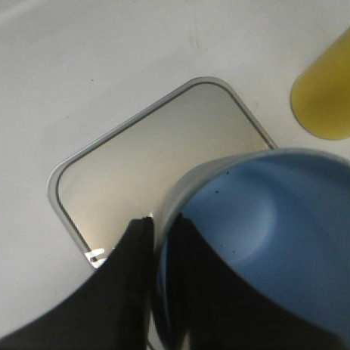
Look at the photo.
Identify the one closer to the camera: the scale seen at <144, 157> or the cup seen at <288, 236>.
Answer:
The cup
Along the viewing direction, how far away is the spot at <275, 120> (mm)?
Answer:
~290 millimeters
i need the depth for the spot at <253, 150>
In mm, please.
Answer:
~243 millimeters
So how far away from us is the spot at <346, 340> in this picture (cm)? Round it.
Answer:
~14 centimeters
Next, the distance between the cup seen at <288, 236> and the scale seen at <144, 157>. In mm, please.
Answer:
~101 millimeters
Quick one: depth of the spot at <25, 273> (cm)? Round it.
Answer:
~25 centimeters
